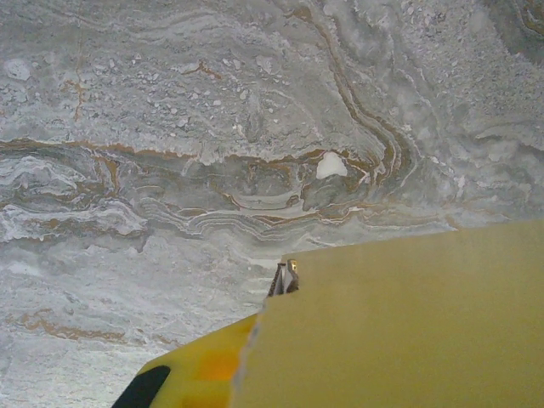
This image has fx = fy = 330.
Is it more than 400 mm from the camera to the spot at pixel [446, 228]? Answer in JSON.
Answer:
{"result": false}
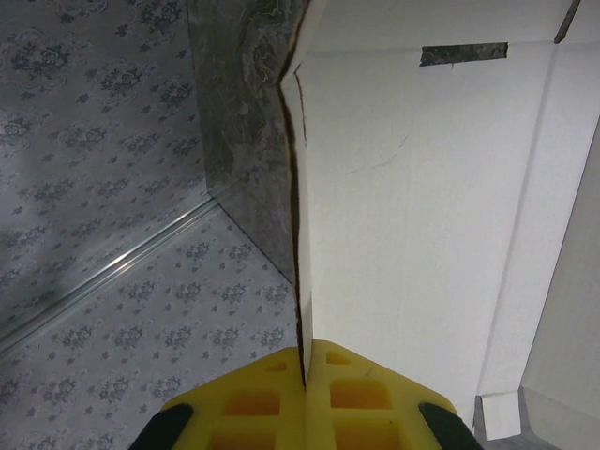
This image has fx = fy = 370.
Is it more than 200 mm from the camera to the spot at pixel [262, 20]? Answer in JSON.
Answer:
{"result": true}
